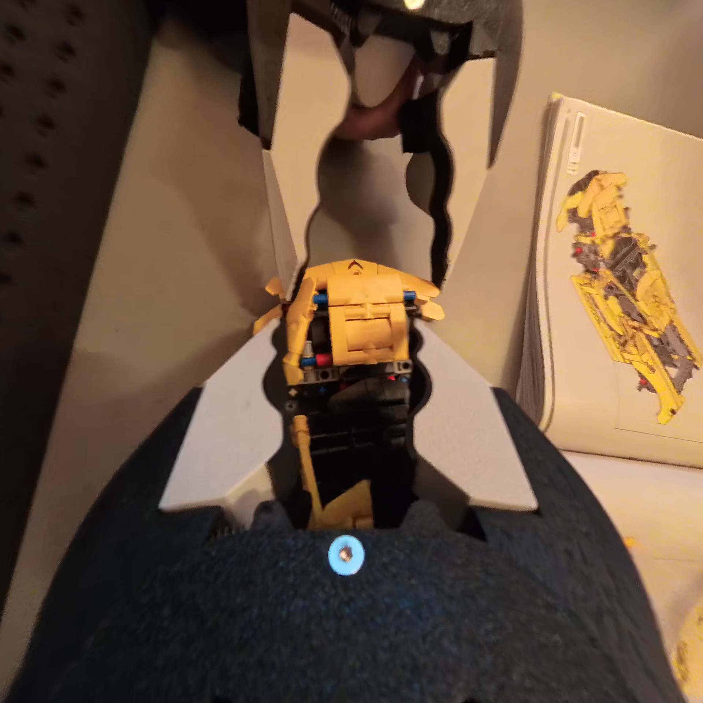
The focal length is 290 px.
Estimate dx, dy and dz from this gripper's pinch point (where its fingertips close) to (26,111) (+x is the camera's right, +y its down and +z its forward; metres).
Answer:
(-0.170, -0.112, 0.003)

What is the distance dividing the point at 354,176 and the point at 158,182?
0.125 metres

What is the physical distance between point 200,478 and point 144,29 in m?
0.269

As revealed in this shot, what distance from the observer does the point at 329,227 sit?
19.8cm

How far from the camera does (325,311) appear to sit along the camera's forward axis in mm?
158

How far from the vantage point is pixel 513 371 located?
0.213 metres

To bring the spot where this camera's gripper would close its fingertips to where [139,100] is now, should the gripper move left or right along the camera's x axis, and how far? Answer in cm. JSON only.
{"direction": "left", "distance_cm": 13.1}

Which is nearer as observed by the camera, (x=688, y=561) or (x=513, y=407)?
(x=513, y=407)

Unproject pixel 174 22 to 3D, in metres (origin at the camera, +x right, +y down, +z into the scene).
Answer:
(-0.113, -0.210, 0.188)

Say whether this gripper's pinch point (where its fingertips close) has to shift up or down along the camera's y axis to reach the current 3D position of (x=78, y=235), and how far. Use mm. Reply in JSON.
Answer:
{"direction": "up", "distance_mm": 50}

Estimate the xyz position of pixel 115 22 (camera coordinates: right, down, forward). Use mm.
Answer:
(-135, -188, 168)

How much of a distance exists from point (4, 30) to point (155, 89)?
0.066 meters

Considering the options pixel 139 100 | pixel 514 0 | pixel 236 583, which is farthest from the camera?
pixel 139 100

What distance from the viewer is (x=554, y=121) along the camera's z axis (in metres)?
0.219

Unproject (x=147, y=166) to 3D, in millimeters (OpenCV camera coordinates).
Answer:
(-126, -115, 182)

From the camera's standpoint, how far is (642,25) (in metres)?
0.242

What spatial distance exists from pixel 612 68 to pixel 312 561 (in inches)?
15.28

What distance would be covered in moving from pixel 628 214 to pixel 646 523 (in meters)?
0.221

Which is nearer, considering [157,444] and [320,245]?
[157,444]

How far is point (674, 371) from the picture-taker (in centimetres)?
20.6

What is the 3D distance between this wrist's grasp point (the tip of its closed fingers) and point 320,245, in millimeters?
74

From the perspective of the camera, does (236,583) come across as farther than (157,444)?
No

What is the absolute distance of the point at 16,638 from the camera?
16.2cm

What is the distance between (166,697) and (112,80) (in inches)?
10.45

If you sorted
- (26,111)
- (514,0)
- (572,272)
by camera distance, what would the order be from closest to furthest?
(514,0) → (26,111) → (572,272)

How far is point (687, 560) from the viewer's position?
0.635 feet

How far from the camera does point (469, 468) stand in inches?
2.67
